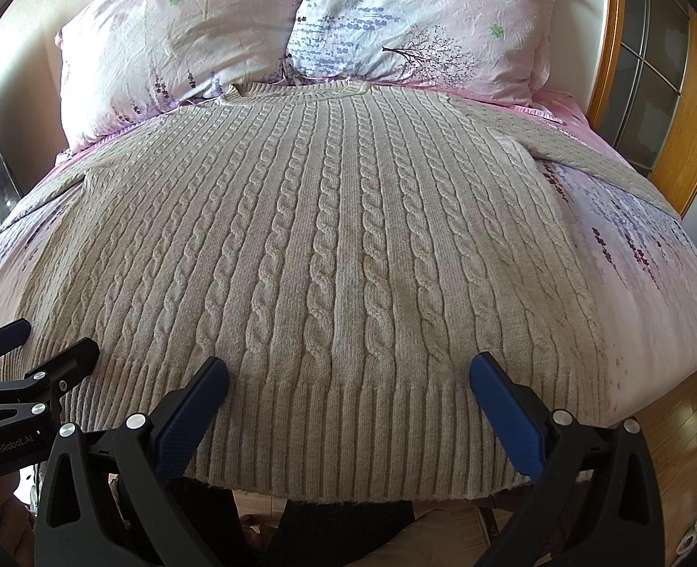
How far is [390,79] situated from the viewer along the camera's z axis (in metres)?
0.351

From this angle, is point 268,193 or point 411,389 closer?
point 411,389

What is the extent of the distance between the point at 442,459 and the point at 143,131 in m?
0.492

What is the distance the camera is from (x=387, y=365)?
11.8 cm

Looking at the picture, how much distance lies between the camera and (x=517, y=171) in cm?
21.0

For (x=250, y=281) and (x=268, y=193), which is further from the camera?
(x=268, y=193)

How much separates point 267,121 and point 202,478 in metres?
0.317

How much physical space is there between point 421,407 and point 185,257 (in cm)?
14.8

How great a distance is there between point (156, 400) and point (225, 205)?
0.131m

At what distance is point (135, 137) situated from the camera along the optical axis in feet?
0.961

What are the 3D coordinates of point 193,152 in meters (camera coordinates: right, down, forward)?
(-0.153, -0.128, 0.237)

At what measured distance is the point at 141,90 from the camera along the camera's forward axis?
297 mm

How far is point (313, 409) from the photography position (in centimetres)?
10.8

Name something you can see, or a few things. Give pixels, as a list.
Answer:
- beige cable-knit sweater [332, 233]
- wooden-framed glass door [657, 77]
- pink floral sheet [657, 275]

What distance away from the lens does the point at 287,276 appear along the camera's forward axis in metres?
0.145

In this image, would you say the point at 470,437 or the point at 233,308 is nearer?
the point at 470,437

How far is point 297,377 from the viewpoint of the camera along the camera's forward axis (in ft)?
0.381

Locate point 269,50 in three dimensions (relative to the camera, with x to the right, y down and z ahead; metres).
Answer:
(-0.118, -0.346, 0.319)
